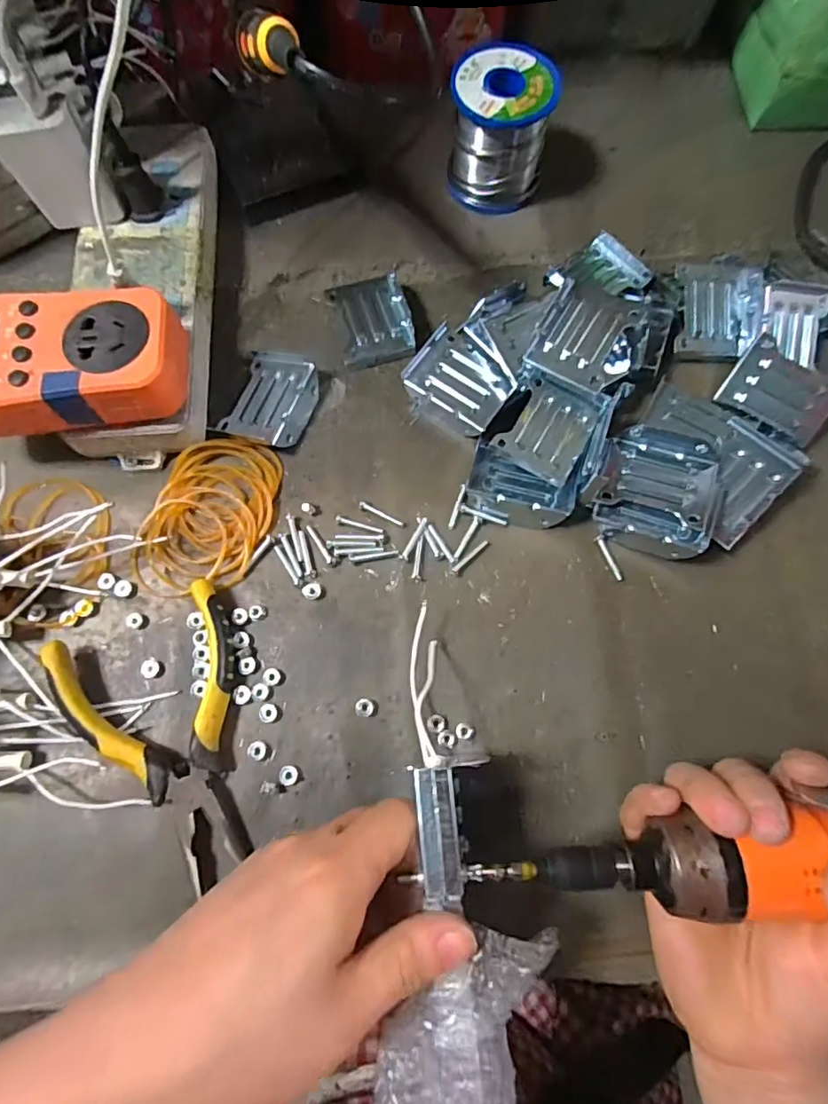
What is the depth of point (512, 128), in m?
0.330
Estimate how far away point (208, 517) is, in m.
0.303
